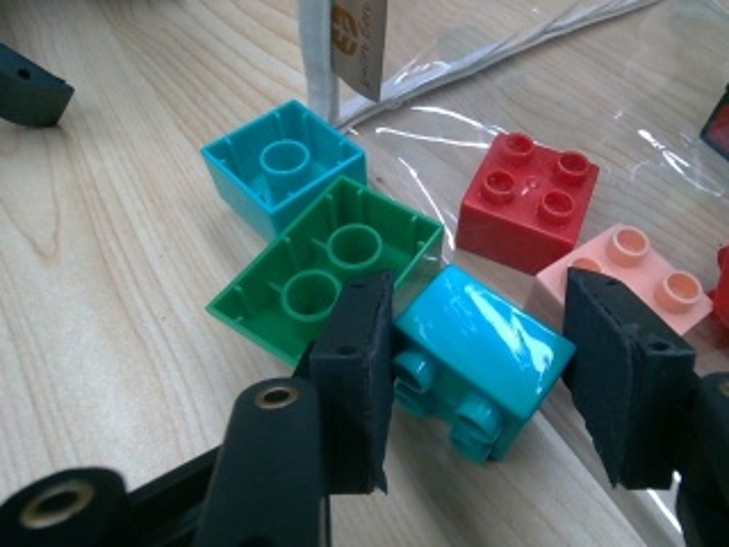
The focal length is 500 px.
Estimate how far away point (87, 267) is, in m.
0.136
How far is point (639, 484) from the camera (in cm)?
7.6
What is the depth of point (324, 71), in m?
0.146
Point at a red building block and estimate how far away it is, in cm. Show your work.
Position in the image: (525, 203)
Edge pixels: (505, 262), (544, 148)
Span in pixels = sqrt((544 - 505)**2 + (262 - 148)**2) = 120 px
Actual span ~ 3.5 cm
Distance from the camera = focal length * actual span / span in pixels = 500 * 3.5 / 120 = 14.6 cm
